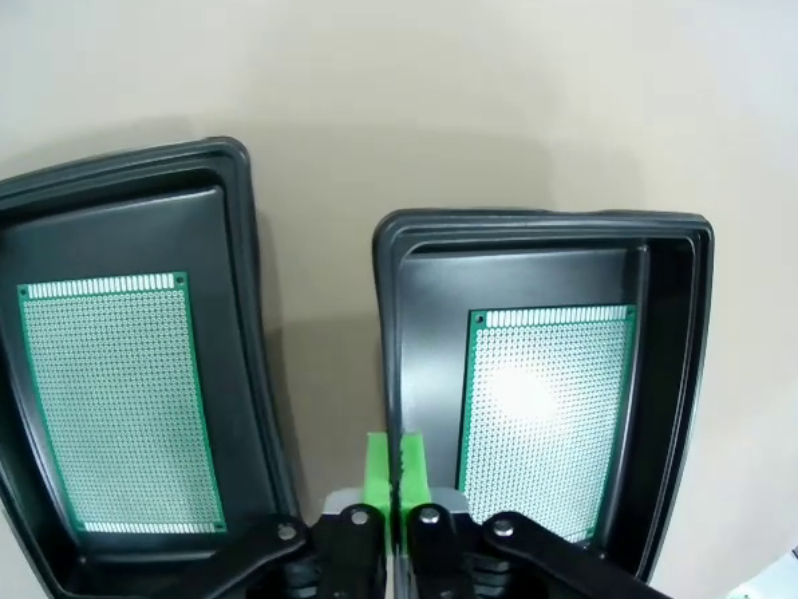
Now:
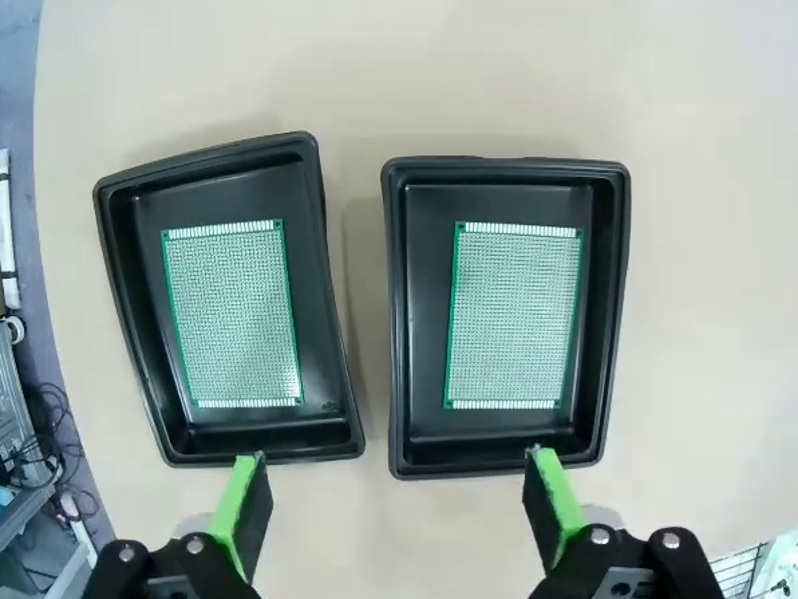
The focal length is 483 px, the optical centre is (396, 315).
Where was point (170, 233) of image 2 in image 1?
[30, 290]
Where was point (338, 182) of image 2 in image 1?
[273, 220]
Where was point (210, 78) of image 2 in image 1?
[100, 60]
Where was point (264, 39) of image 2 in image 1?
[181, 8]
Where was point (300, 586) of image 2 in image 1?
out of view
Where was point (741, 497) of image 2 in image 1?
[727, 562]
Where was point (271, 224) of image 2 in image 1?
[170, 280]
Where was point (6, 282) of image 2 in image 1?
out of view
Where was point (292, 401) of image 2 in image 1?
[211, 527]
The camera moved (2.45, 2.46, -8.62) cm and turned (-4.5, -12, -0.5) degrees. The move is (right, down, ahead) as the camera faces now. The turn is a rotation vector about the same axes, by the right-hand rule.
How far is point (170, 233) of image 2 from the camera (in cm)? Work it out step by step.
Match in image 1: (30, 290)
Lens distortion: too large to triangulate
Depth by eye ≈ 27.0 cm
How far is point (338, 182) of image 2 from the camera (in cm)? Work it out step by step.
Match in image 1: (273, 220)
Lens distortion: small
With the camera's turn undone = (273, 220) rotated by (4.5, 12, 0.5) degrees = (376, 183)
Parallax in x = 376 - 338 = 38 px
Pixels from centre = 376 - 396 = -20 px
Depth = (focal length * move right - pixels from centre * move ahead) / parallax = (483 * 2.45 - (-20) * (-8.62)) / 38 = (1183.35 - 172.4) / 38 = 1010.95 / 38 = 26.6 cm
